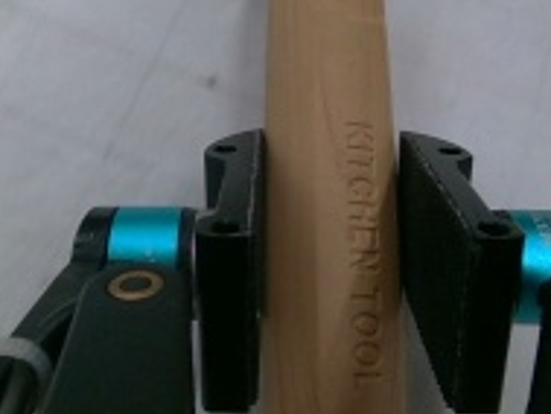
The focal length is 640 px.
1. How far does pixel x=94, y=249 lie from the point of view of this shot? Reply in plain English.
Estimated at 3.1 in.
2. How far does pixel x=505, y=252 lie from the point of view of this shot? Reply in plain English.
Estimated at 2.7 in.
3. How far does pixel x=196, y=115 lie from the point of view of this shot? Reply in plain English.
Estimated at 4.6 in.
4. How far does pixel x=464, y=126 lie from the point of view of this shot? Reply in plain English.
Estimated at 4.7 in.
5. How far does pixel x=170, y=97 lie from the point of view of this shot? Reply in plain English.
Estimated at 4.6 in.
